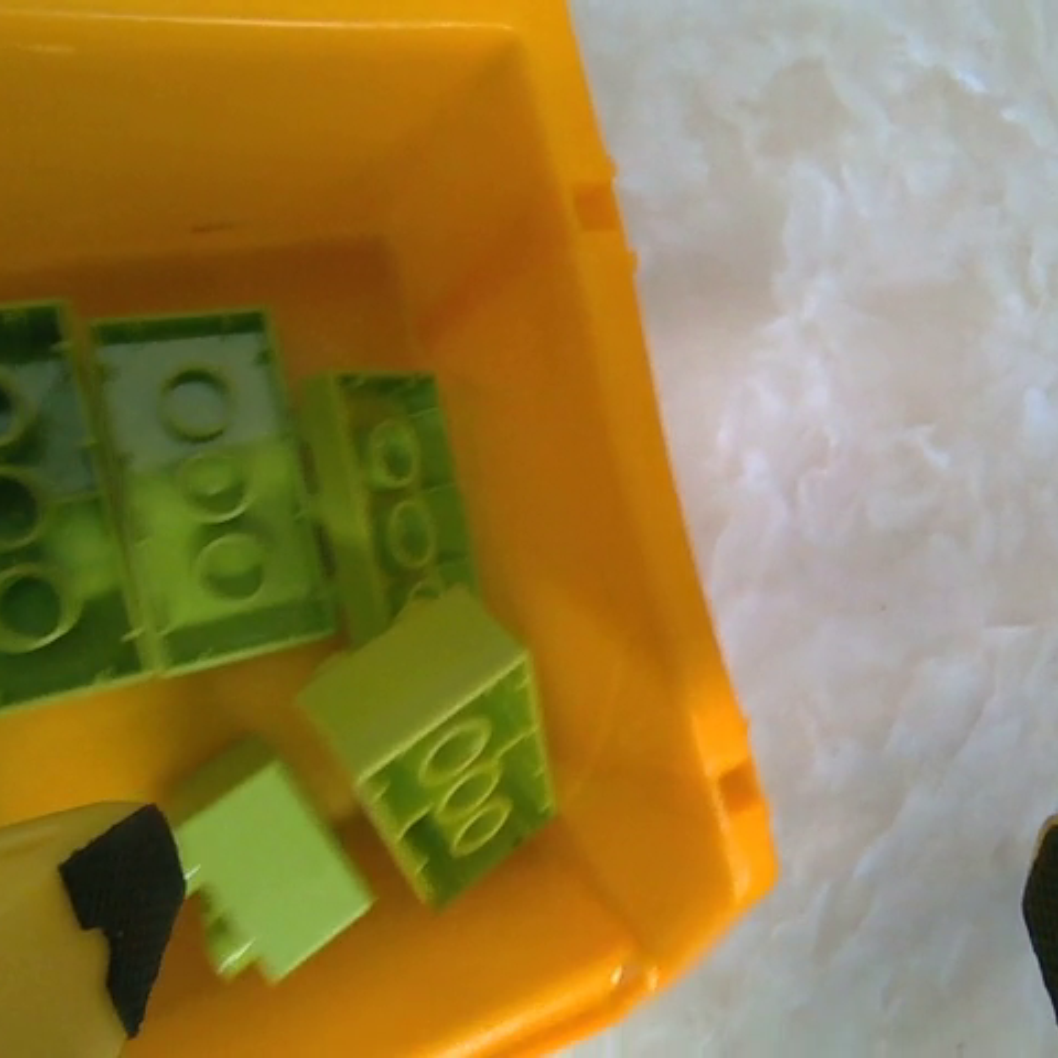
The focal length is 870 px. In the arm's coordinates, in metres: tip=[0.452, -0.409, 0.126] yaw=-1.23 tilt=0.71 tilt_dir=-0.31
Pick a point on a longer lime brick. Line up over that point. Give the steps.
Longer lime brick: pixel (426, 710)
Where the gripper would land: (440, 770)
Offset right in the picture ≈ -0.005 m
Offset up in the picture ≈ 0.011 m
Picture right, in the arm's axes = (cos(yaw), sin(yaw)) = (cos(-1.23), sin(-1.23)) = (0.334, -0.942)
Picture up, in the arm's axes = (-sin(yaw), cos(yaw)) = (0.942, 0.334)
Move = offset right × picture right + offset up × picture up = -0.005 × (0.334, -0.942) + 0.011 × (0.942, 0.334) = (0.009, 0.008) m
Goal = tip + move = (0.452, -0.409) + (0.009, 0.008) = (0.461, -0.401) m
Distance to move = √(0.009² + 0.008²) = 0.012 m
Already lined up (within 0.02 m)? 0.012 < 0.02, so yes
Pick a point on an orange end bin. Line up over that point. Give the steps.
Orange end bin: pixel (378, 170)
Where the gripper would land: (440, 770)
Offset right in the picture ≈ -0.010 m
Offset up in the picture ≈ 0.110 m
Picture right, in the arm's axes = (cos(yaw), sin(yaw)) = (cos(-1.23), sin(-1.23)) = (0.334, -0.942)
Picture up, in the arm's axes = (-sin(yaw), cos(yaw)) = (0.942, 0.334)
Move = offset right × picture right + offset up × picture up = -0.010 × (0.334, -0.942) + 0.110 × (0.942, 0.334) = (0.100, 0.046) m
Goal = tip + move = (0.452, -0.409) + (0.100, 0.046) = (0.552, -0.363) m
Distance to move = √(0.100² + 0.046²) = 0.110 m
Already lined up (within 0.02 m)? 0.110 ≥ 0.02, so no
